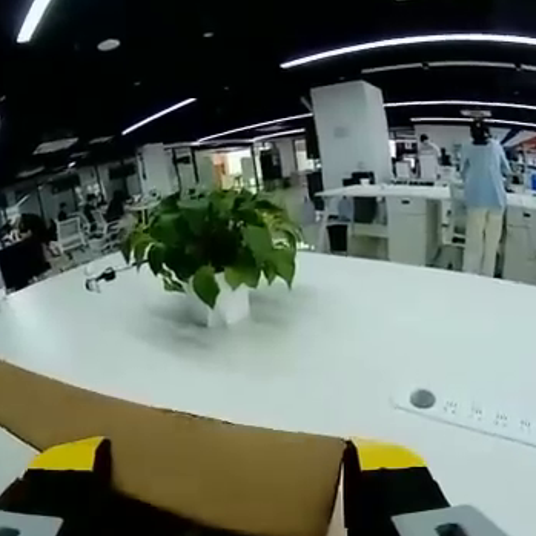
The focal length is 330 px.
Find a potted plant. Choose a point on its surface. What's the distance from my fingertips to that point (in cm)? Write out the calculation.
Where the fingertips would meet: at (252, 435), depth ≈ 12.8 cm
Potted plant: at (212, 244), depth ≈ 58.6 cm
Ahead = object depth - fingertip depth = 58.6 - 12.8 = 45.8 cm
Right of the fingertips ≈ -3.4 cm
Down from the fingertips ≈ -16.1 cm
Distance = √(ahead² + right² + down²) = √(45.8² + (-3.4)² + (-16.1)²) = 48.7 cm
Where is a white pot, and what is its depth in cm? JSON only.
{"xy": [232, 307], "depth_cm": 69.6}
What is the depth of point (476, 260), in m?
1.92
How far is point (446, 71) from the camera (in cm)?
287.6
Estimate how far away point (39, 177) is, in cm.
508.4
